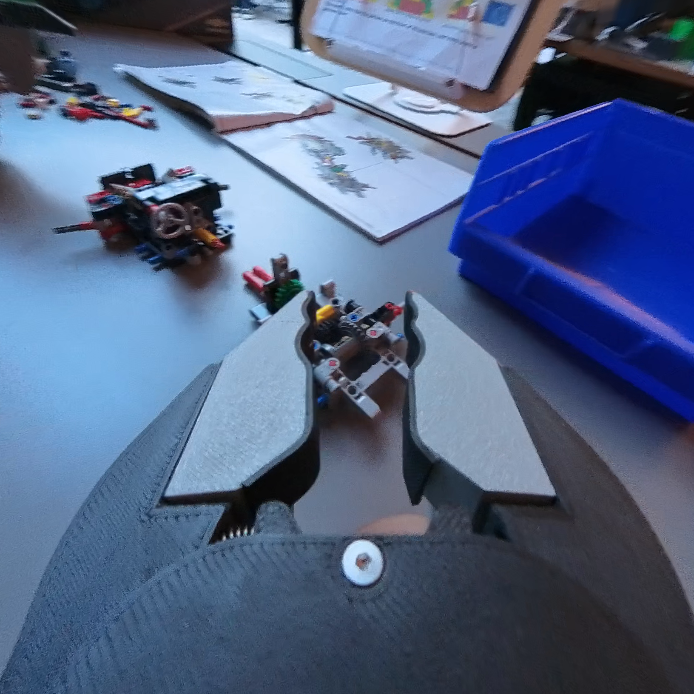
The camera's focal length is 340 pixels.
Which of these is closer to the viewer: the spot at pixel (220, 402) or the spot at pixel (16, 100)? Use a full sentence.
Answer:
When the spot at pixel (220, 402) and the spot at pixel (16, 100) are compared by distance to the camera, the closer is the spot at pixel (220, 402).
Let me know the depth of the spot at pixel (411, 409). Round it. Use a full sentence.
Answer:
The depth at the spot at pixel (411, 409) is 8 centimeters.
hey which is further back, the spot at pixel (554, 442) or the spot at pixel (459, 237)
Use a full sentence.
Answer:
Out of the spot at pixel (554, 442) and the spot at pixel (459, 237), the one further from the camera is the spot at pixel (459, 237).
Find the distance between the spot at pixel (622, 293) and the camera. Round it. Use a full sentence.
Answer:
The range from the camera to the spot at pixel (622, 293) is 29 centimeters.
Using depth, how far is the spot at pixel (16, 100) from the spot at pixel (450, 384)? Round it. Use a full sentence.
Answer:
The vector from the spot at pixel (16, 100) to the spot at pixel (450, 384) has a length of 59 centimeters.
